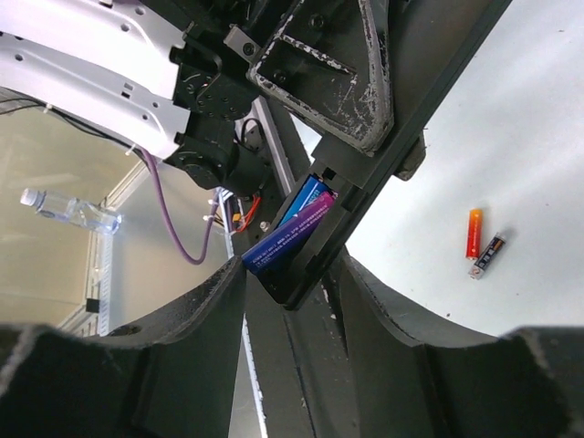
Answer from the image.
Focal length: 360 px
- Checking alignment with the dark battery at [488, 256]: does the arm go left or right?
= right
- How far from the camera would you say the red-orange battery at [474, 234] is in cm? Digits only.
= 30.0
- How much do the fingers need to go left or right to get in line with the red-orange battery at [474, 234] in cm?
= right 15.2
